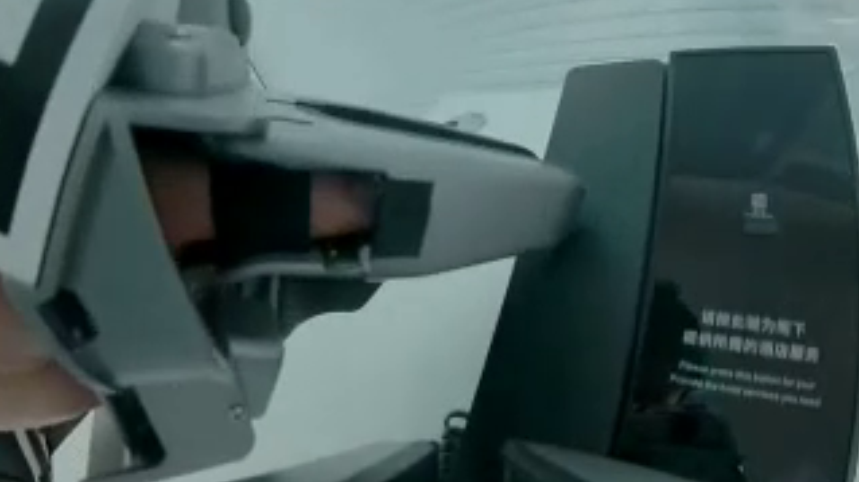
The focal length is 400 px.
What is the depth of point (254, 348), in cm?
11.8
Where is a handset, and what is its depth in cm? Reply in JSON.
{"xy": [604, 246], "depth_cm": 13.7}
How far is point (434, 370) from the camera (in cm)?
22.6
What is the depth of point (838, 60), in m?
0.12
